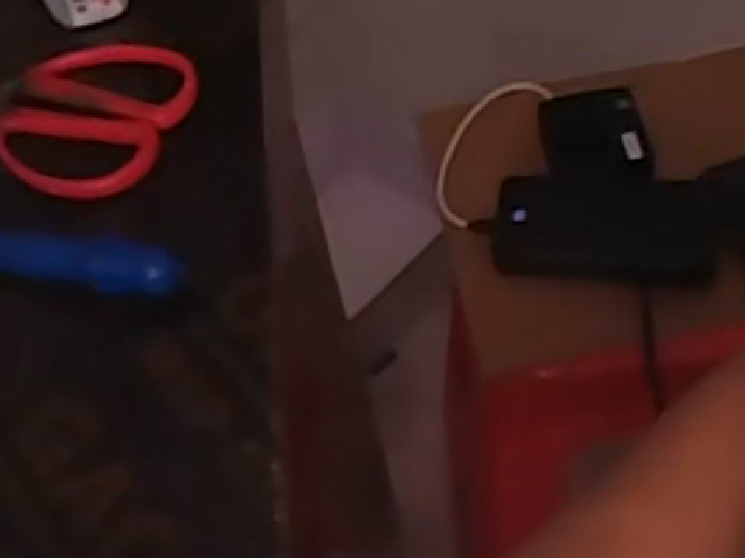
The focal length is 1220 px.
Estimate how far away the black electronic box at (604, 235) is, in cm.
84.3
